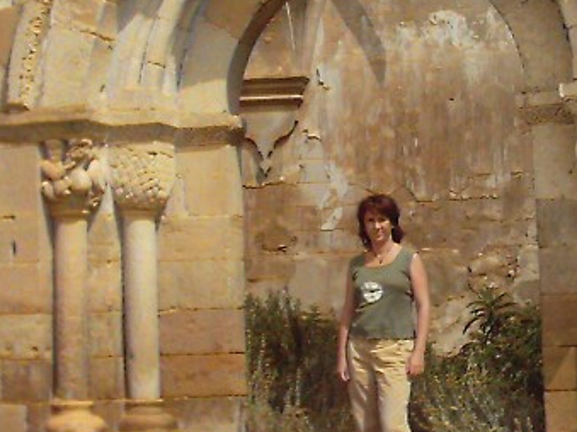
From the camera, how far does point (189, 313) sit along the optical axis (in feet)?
21.6

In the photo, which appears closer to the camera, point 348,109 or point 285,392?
point 285,392

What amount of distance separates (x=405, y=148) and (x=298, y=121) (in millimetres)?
880

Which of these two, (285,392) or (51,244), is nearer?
(51,244)

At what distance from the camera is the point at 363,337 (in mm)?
5965

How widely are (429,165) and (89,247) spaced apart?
16.4 ft

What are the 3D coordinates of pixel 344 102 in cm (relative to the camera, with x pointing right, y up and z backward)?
(44, 89, -1129)

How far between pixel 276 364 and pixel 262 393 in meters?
1.65

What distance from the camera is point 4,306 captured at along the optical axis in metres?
6.48

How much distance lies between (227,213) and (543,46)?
1.62 meters

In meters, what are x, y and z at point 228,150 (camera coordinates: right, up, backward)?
(-0.28, 0.30, -6.71)

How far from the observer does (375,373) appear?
595 cm

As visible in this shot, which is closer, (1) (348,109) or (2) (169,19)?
(2) (169,19)

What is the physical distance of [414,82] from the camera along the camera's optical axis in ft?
36.7

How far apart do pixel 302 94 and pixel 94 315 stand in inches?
196

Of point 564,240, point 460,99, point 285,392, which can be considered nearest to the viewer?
point 564,240

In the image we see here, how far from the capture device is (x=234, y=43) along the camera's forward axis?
6.78 metres

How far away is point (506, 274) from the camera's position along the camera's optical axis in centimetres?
1085

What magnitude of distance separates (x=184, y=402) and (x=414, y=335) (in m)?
1.20

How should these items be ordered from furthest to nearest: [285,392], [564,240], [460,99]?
[460,99] → [285,392] → [564,240]

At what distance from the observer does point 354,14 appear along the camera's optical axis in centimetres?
1134

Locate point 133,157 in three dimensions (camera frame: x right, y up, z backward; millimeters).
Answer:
(-696, 266, -6544)

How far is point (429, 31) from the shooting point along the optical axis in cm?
1118
